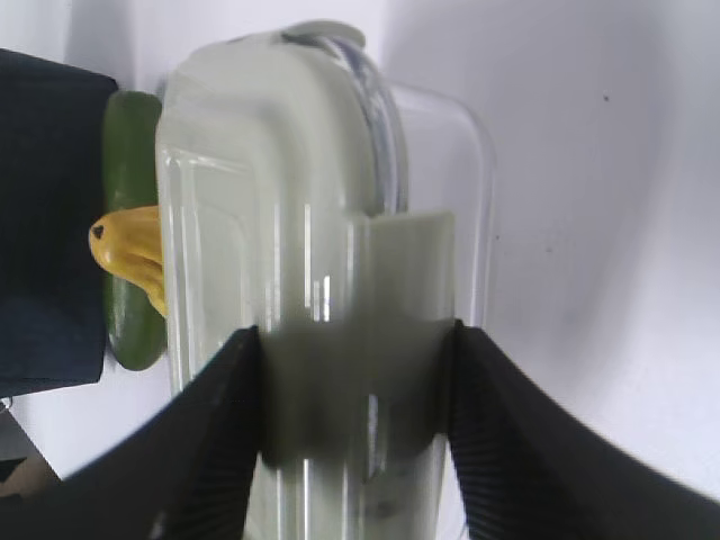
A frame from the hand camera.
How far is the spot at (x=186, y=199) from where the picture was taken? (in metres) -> Approximately 0.140 metres
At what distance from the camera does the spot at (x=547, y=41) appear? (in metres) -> Approximately 0.184 metres
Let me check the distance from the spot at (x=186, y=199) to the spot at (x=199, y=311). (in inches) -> Approximately 1.1 inches
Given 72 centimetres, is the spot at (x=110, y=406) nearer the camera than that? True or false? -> True
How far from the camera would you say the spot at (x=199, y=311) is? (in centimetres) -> Approximately 14.4 centimetres
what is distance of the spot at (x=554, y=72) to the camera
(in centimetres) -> Approximately 18.3 centimetres
